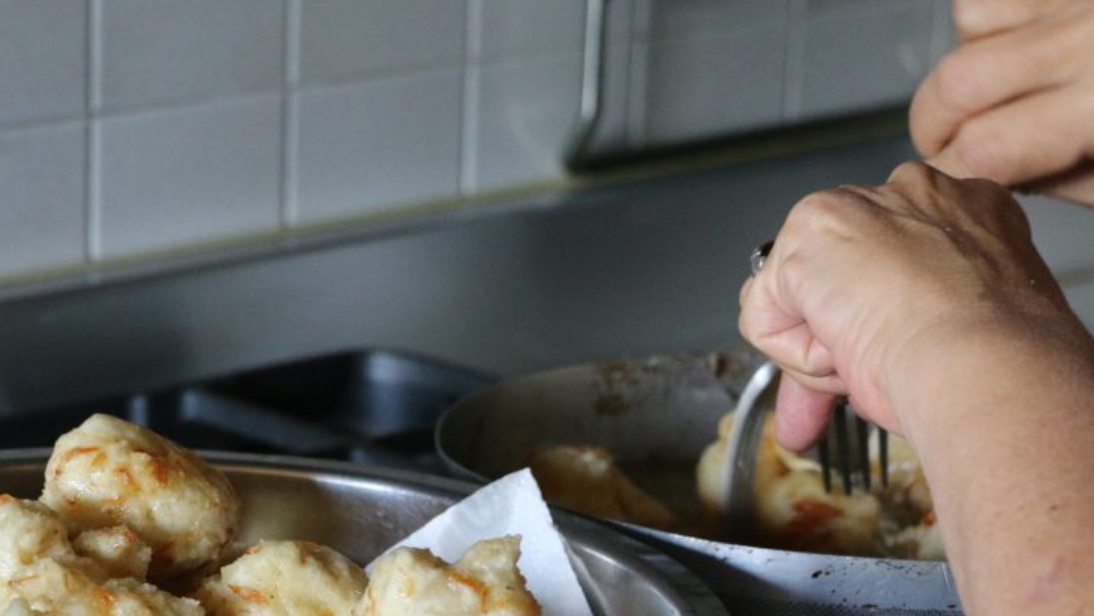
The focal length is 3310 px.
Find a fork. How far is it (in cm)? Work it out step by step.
Pixel: (829, 438)
Opposite edges: (748, 258), (868, 489)
Size in the image = sqrt((868 - 748)**2 + (489 - 258)**2) = 260 px
True size ~ 9.9 cm
Depth = focal length * true size / size in the image = 3310 * 9.9 / 260 = 126.0 cm
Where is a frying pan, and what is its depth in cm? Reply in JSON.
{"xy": [783, 603], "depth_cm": 108.7}
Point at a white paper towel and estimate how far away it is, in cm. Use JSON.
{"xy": [549, 592], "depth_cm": 108.2}
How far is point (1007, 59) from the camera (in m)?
1.215
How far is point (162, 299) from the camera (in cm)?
147.1
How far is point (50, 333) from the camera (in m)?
1.437
